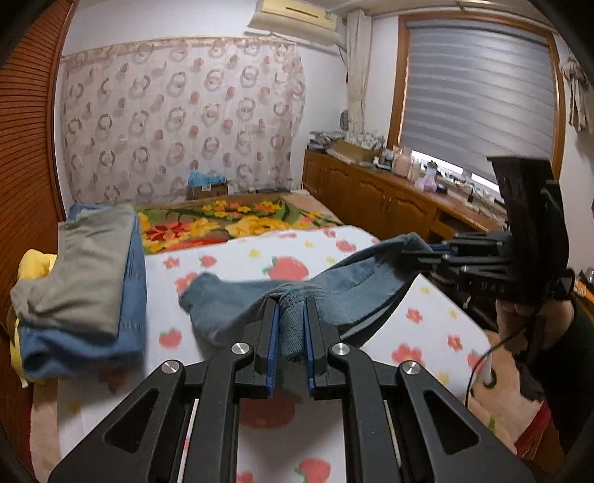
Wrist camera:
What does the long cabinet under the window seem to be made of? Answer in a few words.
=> Brown wood
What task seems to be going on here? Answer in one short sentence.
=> Grippers are handling a piece of clothing, seemingly to fold it.
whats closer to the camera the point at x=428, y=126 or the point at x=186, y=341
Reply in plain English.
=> The point at x=186, y=341 sits closer.
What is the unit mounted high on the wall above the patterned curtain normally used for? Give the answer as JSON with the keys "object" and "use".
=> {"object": "air conditioner", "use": "cooling or heating the air in a room"}
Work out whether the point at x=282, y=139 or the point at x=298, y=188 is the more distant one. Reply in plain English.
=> The point at x=298, y=188, by depth.
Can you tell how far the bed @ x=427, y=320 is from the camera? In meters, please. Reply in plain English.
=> That's 0.32 m.
